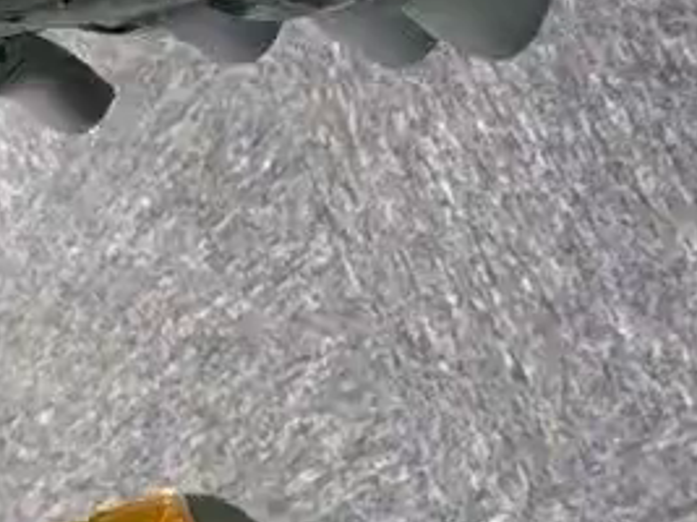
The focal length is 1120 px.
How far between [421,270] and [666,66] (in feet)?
0.517

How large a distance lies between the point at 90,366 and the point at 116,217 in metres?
0.110

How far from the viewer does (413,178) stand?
0.585 metres

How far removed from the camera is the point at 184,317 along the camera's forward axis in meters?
0.704

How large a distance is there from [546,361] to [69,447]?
39.9cm

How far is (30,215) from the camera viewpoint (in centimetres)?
80.5

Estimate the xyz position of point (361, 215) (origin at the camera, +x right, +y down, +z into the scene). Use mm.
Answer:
(5, -24, 609)

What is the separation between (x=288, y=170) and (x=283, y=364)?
0.364 ft

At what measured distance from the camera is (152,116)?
0.712 metres

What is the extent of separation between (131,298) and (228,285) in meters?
0.093

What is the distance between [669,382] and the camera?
496mm

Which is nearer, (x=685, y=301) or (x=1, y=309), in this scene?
(x=685, y=301)

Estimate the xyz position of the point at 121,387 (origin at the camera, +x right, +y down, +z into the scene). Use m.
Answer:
(-0.155, 0.086, 0.747)

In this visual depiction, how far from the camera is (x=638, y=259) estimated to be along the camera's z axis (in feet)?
1.659

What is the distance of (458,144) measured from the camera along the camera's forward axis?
0.565 meters

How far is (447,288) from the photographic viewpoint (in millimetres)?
573

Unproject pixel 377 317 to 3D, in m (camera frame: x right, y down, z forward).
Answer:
(0.014, 0.031, 0.603)

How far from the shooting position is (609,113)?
514 millimetres

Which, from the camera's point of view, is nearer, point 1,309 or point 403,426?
point 403,426

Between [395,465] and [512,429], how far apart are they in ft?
0.256
